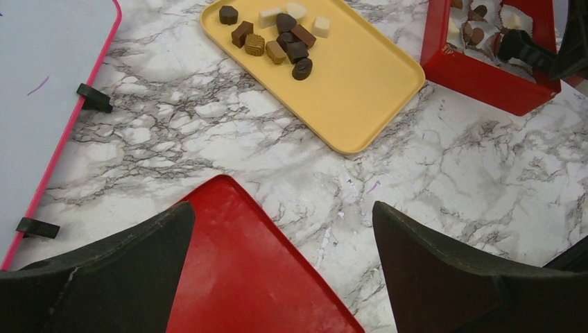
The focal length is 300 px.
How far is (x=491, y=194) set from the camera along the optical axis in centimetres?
43.3

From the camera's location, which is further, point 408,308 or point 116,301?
point 408,308

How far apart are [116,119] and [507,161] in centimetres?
55.6

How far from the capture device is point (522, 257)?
0.406 m

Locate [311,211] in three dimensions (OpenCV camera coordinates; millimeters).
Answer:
(18, 50, 369)

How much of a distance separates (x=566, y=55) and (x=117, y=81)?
0.589 m

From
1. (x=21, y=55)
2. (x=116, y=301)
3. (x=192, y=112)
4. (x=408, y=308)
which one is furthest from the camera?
(x=192, y=112)

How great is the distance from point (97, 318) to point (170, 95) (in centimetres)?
35.6

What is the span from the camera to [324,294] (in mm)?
335

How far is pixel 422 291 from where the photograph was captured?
9.2 cm

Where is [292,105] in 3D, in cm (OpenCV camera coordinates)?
(-0.6, -8.8, 41.3)

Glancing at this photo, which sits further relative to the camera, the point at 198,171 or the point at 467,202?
the point at 467,202

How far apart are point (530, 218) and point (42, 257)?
608 millimetres

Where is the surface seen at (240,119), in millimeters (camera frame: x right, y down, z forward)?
(-73, -66, 394)

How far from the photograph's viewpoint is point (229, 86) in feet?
1.341

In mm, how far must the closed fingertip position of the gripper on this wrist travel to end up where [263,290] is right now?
210

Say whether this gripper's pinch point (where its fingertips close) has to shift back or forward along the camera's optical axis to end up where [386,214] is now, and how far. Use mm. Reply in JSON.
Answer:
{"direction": "back", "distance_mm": 21}

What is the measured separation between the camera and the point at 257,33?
1.463ft

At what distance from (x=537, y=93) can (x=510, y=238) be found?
22.5 centimetres

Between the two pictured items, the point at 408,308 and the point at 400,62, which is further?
the point at 400,62

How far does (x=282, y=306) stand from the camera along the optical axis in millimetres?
322

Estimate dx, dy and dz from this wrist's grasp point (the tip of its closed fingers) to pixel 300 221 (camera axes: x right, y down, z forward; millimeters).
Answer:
(12, 43, 213)

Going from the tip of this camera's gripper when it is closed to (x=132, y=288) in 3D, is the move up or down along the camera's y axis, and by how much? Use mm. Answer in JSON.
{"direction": "down", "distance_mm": 18}

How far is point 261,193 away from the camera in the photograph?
364mm

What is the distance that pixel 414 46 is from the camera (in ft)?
1.679

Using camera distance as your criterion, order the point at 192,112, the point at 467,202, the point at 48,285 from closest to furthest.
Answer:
the point at 48,285 → the point at 192,112 → the point at 467,202

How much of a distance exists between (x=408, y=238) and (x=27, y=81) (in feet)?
1.221
